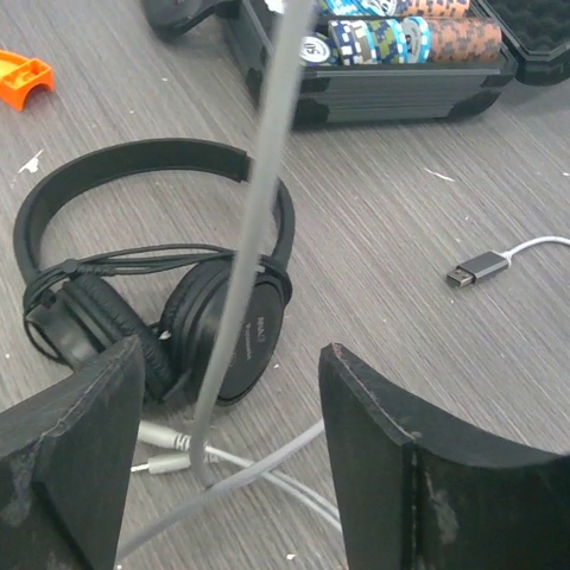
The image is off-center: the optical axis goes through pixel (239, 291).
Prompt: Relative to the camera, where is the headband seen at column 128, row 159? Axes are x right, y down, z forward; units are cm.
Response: (-6.9, -8.2, 32.1)

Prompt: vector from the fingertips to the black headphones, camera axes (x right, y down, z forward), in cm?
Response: (-6.2, -0.8, 6.1)

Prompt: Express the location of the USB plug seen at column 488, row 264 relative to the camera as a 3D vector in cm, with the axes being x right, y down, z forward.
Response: (16.6, -1.8, 34.1)

